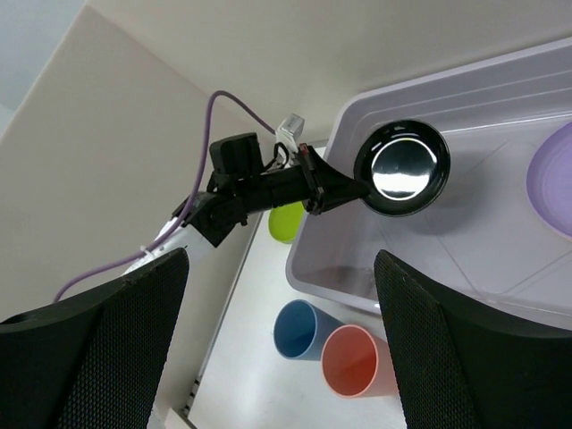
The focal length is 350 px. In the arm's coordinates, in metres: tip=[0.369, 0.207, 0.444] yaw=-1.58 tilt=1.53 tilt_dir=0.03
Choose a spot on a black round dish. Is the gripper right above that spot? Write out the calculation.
Black round dish: pixel (404, 160)
Spot straight below the gripper: (536, 391)
Offset right in the image: about -0.044 m
Offset up in the image: about 0.312 m
Image right, in the arm's axes = (cos(yaw), sin(yaw)) = (cos(-1.58), sin(-1.58)) = (-0.009, -1.000)
Image up, in the arm's axes = (-sin(yaw), cos(yaw)) = (1.000, -0.009)
Move = offset right * image right + offset up * image up = -0.044 * (-0.009, -1.000) + 0.312 * (1.000, -0.009) = (0.312, 0.041) m
New position = tip + move = (0.369, 0.207) + (0.312, 0.041) = (0.681, 0.248) m
Length of the move = sqrt(0.312^2 + 0.041^2) = 0.315 m
Lined up (within 0.02 m)? 0.315 >= 0.02, so no
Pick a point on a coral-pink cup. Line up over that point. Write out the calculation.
Coral-pink cup: pixel (356, 357)
Spot straight below the gripper: (536, 391)
Offset right in the image: about -0.193 m
Offset up in the image: about 0.055 m
Image right, in the arm's axes = (cos(yaw), sin(yaw)) = (cos(-1.58), sin(-1.58)) = (-0.009, -1.000)
Image up, in the arm's axes = (-sin(yaw), cos(yaw)) = (1.000, -0.009)
Move = offset right * image right + offset up * image up = -0.193 * (-0.009, -1.000) + 0.055 * (1.000, -0.009) = (0.057, 0.193) m
New position = tip + move = (0.369, 0.207) + (0.057, 0.193) = (0.426, 0.400) m
Length of the move = sqrt(0.057^2 + 0.193^2) = 0.201 m
Lined up before moving (within 0.02 m)? 0.201 >= 0.02, so no
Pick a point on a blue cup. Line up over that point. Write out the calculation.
Blue cup: pixel (302, 326)
Spot straight below the gripper: (536, 391)
Offset right in the image: about -0.279 m
Offset up in the image: about 0.115 m
Image right, in the arm's axes = (cos(yaw), sin(yaw)) = (cos(-1.58), sin(-1.58)) = (-0.009, -1.000)
Image up, in the arm's axes = (-sin(yaw), cos(yaw)) = (1.000, -0.009)
Move = offset right * image right + offset up * image up = -0.279 * (-0.009, -1.000) + 0.115 * (1.000, -0.009) = (0.118, 0.278) m
New position = tip + move = (0.369, 0.207) + (0.118, 0.278) = (0.487, 0.485) m
Length of the move = sqrt(0.118^2 + 0.278^2) = 0.302 m
Lined up before moving (within 0.02 m)? 0.302 >= 0.02, so no
